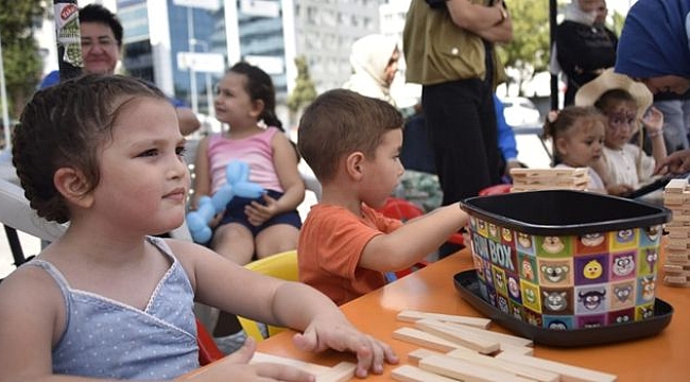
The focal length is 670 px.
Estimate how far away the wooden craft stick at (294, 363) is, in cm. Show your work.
Edge pixels: (252, 356), (327, 370)
Actual size ≈ 10.0 cm
Size in pixels = sqrt((327 - 252)^2 + (370 - 356)^2) = 76 px
Distance = focal length * actual size / size in pixels = 670 * 10.0 / 76 = 88.2 cm
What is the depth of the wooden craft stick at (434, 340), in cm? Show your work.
Edge pixels: (397, 328), (464, 348)
Actual size ≈ 9.5 cm
Size in pixels = sqrt((464 - 397)^2 + (348 - 328)^2) = 70 px
Distance = focal length * actual size / size in pixels = 670 * 9.5 / 70 = 90.9 cm
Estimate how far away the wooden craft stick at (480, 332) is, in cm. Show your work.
Edge pixels: (438, 323), (532, 344)
Actual size ≈ 13.2 cm
Size in pixels = sqrt((532 - 438)^2 + (344 - 323)^2) = 96 px
Distance = focal length * actual size / size in pixels = 670 * 13.2 / 96 = 92.1 cm
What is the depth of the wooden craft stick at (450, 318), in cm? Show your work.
Edge pixels: (397, 315), (490, 323)
Actual size ≈ 14.1 cm
Size in pixels = sqrt((490 - 397)^2 + (323 - 315)^2) = 93 px
Distance = focal length * actual size / size in pixels = 670 * 14.1 / 93 = 101.6 cm
